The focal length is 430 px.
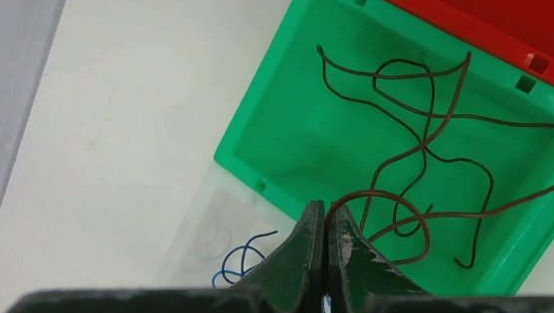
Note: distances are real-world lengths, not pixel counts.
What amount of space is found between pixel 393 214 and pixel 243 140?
107 mm

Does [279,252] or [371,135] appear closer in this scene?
[279,252]

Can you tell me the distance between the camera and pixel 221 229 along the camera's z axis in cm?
33.8

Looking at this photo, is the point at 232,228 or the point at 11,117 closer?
the point at 232,228

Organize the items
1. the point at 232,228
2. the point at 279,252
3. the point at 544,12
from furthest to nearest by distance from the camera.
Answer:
1. the point at 232,228
2. the point at 544,12
3. the point at 279,252

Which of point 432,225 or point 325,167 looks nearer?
point 432,225

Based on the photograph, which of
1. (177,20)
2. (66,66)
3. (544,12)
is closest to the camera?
(544,12)

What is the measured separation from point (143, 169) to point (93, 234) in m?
0.09

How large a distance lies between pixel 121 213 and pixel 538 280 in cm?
33.5

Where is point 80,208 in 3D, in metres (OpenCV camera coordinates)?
(-0.180, 0.048, 0.425)

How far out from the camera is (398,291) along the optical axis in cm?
7.1

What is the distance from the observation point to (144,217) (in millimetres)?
388

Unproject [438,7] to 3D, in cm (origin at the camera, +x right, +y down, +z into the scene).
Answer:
(7.5, -6.9, 19.1)

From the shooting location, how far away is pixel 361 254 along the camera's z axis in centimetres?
9.3

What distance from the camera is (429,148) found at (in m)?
0.27

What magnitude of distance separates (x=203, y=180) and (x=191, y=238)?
5.1 centimetres

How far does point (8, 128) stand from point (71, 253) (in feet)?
0.47

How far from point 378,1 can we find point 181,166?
222 mm

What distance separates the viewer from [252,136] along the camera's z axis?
0.25 m

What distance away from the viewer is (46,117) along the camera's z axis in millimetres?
442

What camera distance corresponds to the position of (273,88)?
242mm

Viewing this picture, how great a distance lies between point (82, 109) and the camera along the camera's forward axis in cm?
41.8

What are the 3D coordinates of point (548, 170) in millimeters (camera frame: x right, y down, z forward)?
(140, 7, 205)
